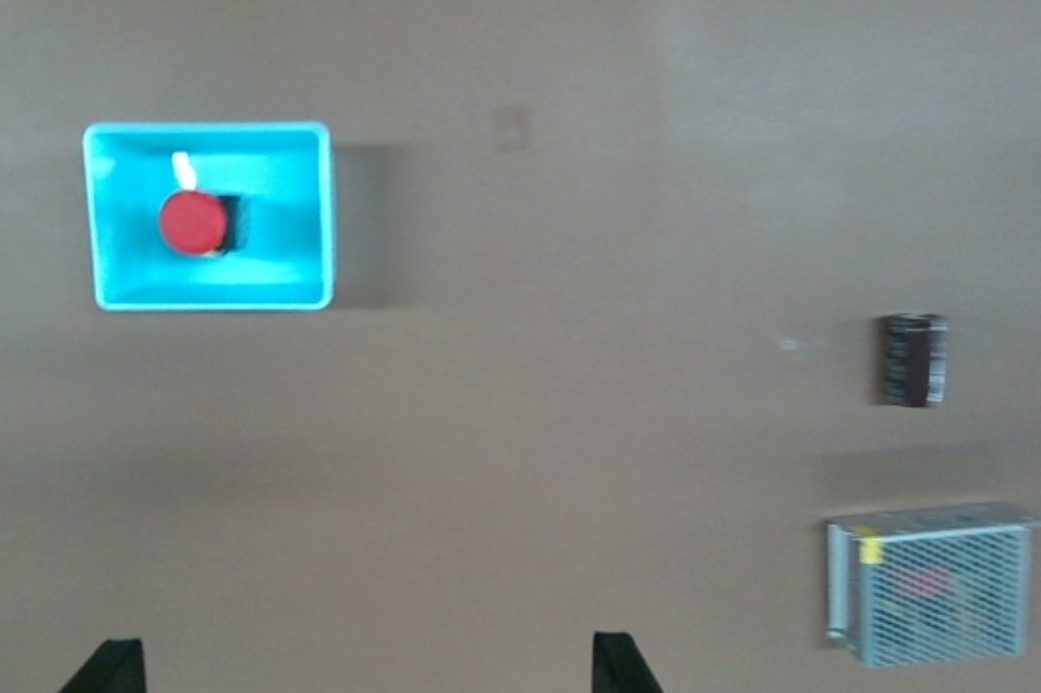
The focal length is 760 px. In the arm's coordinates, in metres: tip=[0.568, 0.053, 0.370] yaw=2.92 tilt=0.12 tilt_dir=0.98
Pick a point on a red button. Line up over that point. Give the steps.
Red button: pixel (194, 222)
Where the gripper would land: (428, 350)
Gap right in the picture ≈ -0.132 m
Gap up in the picture ≈ 0.093 m
Picture right, in the arm's axes = (cos(yaw), sin(yaw)) = (cos(2.92), sin(2.92)) = (-0.976, 0.220)
Picture up, in the arm's axes = (-sin(yaw), cos(yaw)) = (-0.220, -0.976)
Move = gap right × picture right + gap up × picture up = -0.132 × (-0.976, 0.220) + 0.093 × (-0.220, -0.976) = (0.108, -0.120) m
Goal = tip + move = (0.568, 0.053) + (0.108, -0.120) = (0.676, -0.067) m
Length of the move = √(0.108² + (-0.120)²) = 0.161 m
Lined up before the move (within 0.02 m)? 0.161 ≥ 0.02, so no
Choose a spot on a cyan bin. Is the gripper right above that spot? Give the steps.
Cyan bin: pixel (300, 204)
Where the gripper would land: (428, 350)
Gap right in the picture ≈ -0.085 m
Gap up in the picture ≈ 0.103 m
Picture right, in the arm's axes = (cos(yaw), sin(yaw)) = (cos(2.92), sin(2.92)) = (-0.976, 0.220)
Picture up, in the arm's axes = (-sin(yaw), cos(yaw)) = (-0.220, -0.976)
Move = gap right × picture right + gap up × picture up = -0.085 × (-0.976, 0.220) + 0.103 × (-0.220, -0.976) = (0.060, -0.119) m
Goal = tip + move = (0.568, 0.053) + (0.060, -0.119) = (0.628, -0.066) m
Length of the move = √(0.060² + (-0.119)²) = 0.133 m
Lined up (within 0.02 m)? 0.133 ≥ 0.02, so no
